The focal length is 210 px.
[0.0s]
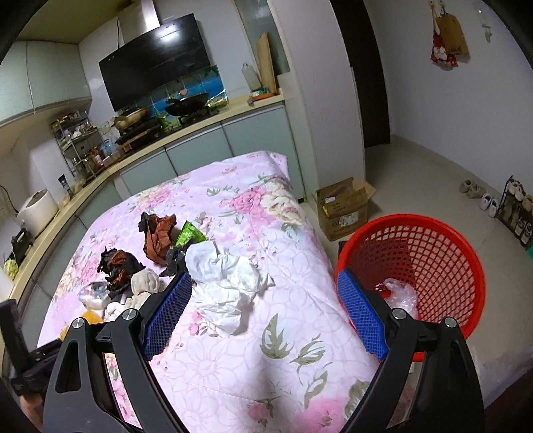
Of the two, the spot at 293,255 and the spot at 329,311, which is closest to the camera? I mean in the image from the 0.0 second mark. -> the spot at 329,311
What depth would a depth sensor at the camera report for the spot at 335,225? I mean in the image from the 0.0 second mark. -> 1061 mm
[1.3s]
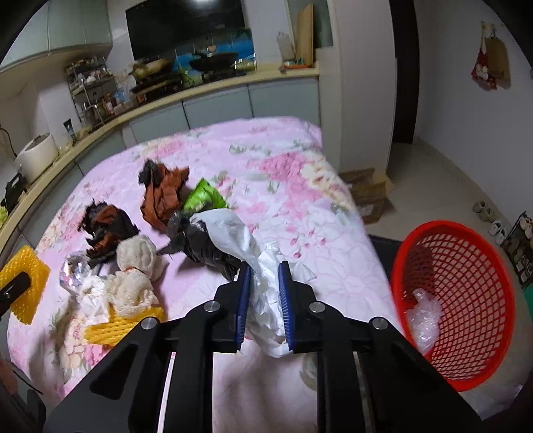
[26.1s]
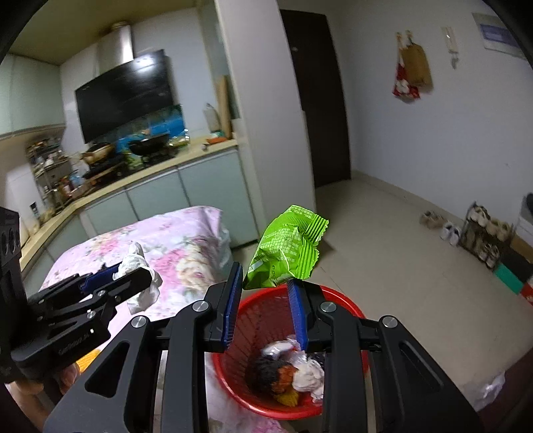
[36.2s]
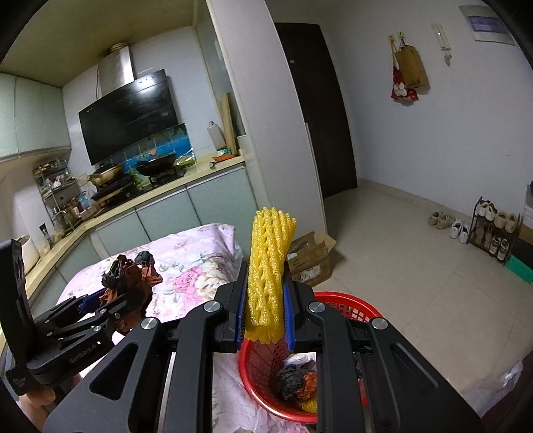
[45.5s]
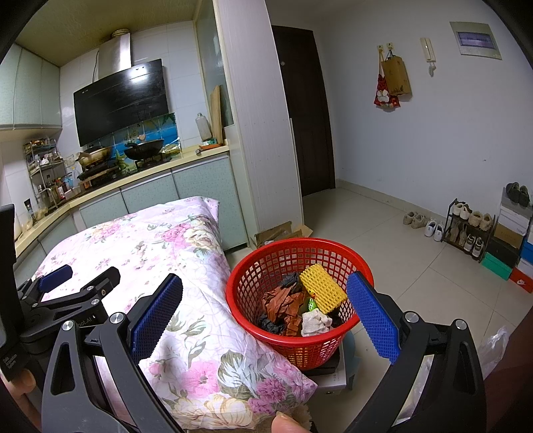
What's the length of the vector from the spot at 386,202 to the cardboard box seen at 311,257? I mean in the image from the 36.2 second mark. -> 1209 mm
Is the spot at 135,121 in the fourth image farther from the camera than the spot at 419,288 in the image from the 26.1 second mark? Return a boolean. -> true
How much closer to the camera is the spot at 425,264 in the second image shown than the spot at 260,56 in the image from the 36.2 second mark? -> 559 mm
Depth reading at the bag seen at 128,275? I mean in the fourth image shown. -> 151 mm
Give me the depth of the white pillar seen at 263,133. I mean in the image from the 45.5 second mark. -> 1021 mm
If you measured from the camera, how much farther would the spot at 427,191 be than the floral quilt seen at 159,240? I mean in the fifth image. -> 950 mm
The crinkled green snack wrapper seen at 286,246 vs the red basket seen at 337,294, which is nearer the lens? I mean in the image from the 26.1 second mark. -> the crinkled green snack wrapper
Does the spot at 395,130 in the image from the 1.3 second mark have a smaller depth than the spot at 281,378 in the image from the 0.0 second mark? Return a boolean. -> false
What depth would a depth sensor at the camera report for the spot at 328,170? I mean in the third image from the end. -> 2163 mm
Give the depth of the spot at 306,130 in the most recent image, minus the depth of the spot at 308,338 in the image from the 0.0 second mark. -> 1902 mm
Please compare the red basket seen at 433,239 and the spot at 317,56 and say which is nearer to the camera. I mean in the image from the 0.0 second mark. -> the red basket seen at 433,239
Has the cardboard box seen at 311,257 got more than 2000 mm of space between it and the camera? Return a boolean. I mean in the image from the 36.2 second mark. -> false
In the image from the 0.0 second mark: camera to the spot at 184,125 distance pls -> 1137 mm
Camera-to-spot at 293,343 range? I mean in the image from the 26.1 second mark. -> 316 mm
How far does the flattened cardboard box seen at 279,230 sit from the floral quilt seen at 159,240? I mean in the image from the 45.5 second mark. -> 926 mm
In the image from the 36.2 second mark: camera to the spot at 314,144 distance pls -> 1971 mm
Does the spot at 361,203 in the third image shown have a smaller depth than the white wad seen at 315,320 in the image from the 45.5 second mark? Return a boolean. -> false
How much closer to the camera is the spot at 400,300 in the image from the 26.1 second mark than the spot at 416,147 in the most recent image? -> 460 mm
